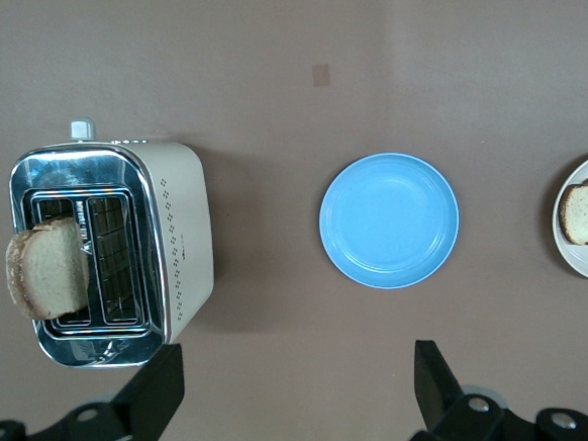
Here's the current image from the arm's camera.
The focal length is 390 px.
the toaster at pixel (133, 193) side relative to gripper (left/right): left
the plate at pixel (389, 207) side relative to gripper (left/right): right
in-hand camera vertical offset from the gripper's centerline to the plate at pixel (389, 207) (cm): up 1.9
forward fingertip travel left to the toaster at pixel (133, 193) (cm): 24.0
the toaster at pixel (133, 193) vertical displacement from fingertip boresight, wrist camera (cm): up 5.1
